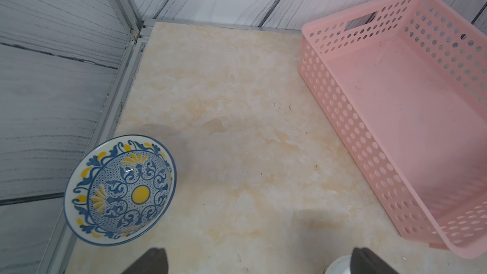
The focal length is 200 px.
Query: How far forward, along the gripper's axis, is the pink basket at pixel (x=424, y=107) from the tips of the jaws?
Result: 28 cm from the fingertips.
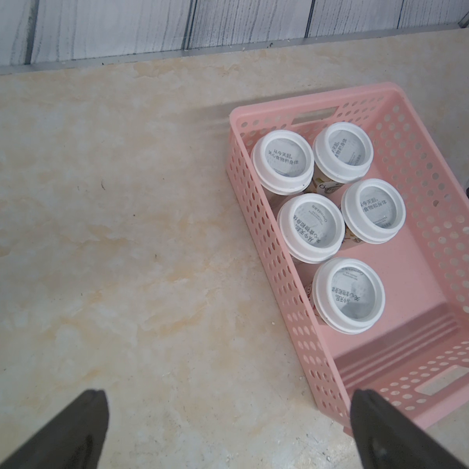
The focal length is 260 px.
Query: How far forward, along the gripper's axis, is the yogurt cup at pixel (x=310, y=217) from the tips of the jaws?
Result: 20 cm from the fingertips.
